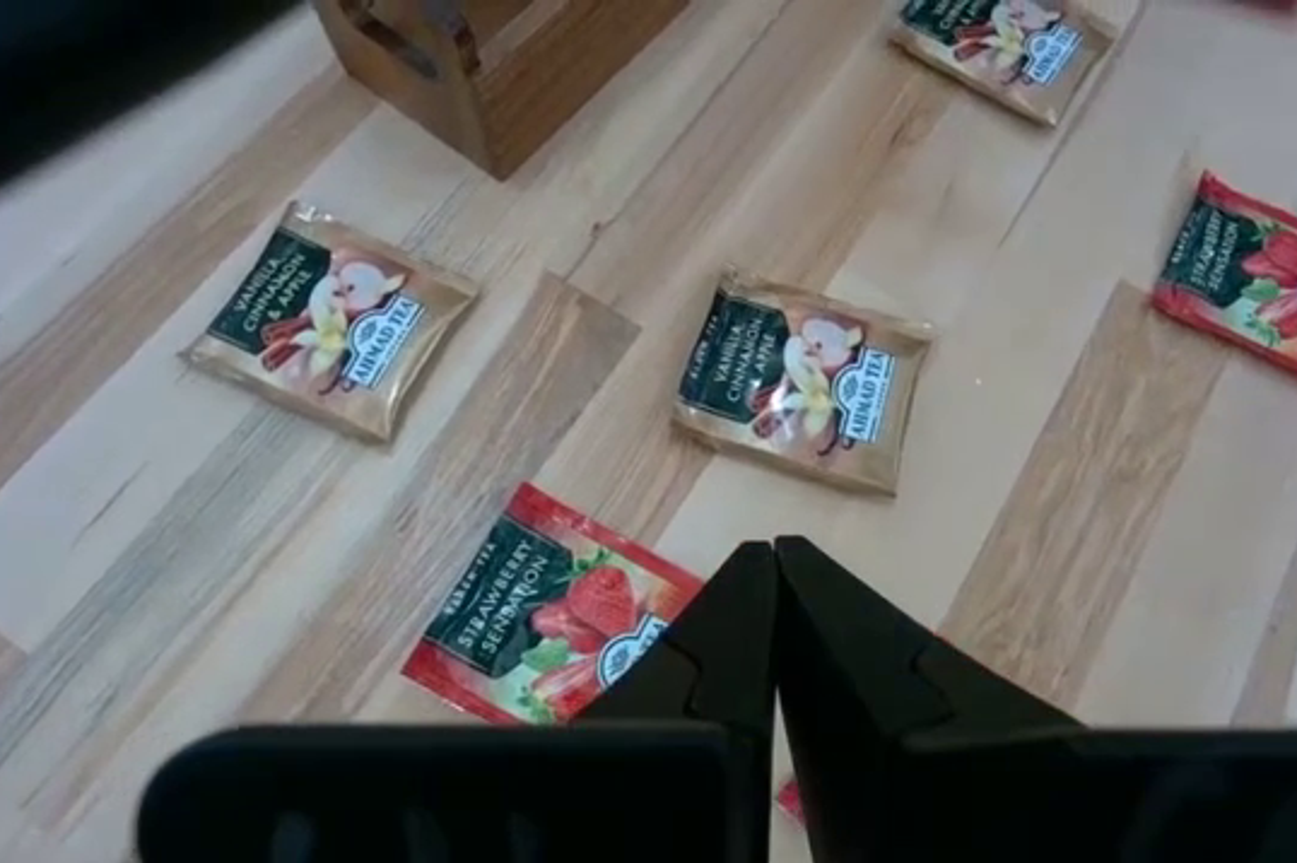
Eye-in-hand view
Input: Which way would a fan aimed from the red sachet at 1271,285 at the beige sachet at 324,336 push the air, right or left as seen by the camera?
(A) left
(B) right
Output: A
Input: To set a block down between the beige sachet at 324,336 and the red sachet at 1271,285 in the image, which side of the red sachet at 1271,285 should it go on, right or left?
(A) right
(B) left
Output: B
